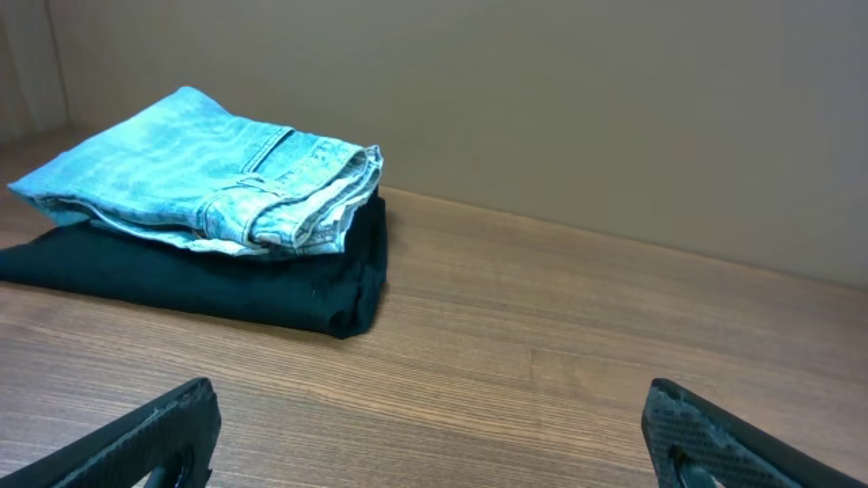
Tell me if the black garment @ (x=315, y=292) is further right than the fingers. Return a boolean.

false

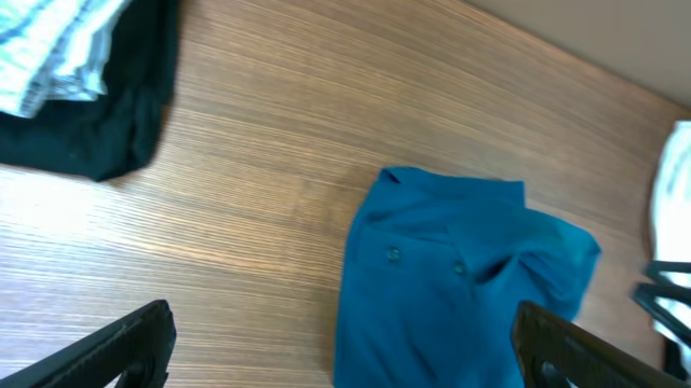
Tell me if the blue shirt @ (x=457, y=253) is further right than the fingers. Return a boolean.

true

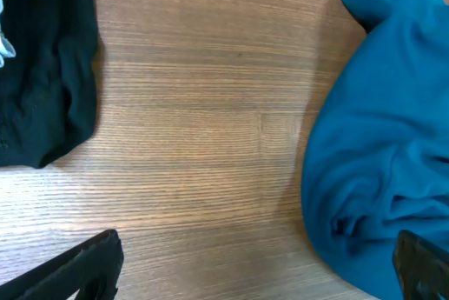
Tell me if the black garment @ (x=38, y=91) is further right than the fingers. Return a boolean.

false

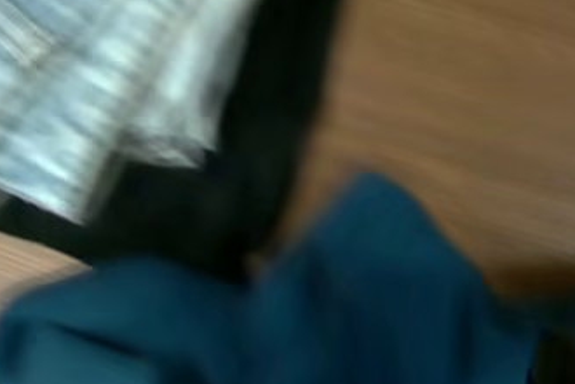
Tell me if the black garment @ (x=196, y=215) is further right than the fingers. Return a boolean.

false

